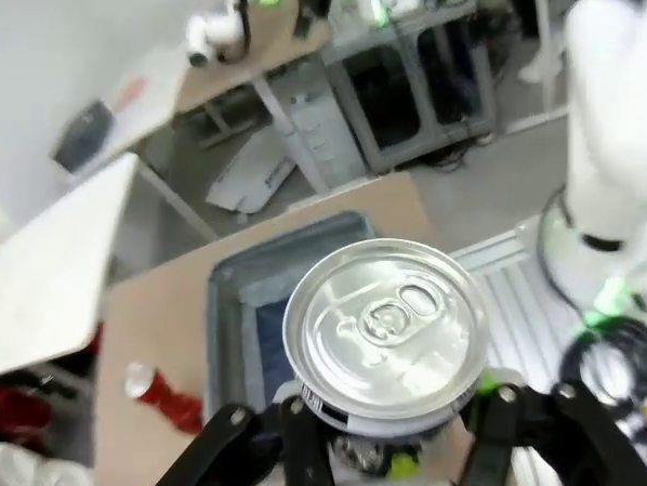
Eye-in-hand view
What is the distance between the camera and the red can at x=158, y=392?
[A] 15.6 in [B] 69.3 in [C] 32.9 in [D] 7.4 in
[A]
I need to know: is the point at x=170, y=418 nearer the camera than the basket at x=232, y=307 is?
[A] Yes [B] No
[A]
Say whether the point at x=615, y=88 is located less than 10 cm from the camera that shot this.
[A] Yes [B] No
[B]
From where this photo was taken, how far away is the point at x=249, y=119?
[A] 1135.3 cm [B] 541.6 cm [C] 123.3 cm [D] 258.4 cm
[D]
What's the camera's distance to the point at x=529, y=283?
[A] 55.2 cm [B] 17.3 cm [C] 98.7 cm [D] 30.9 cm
[A]
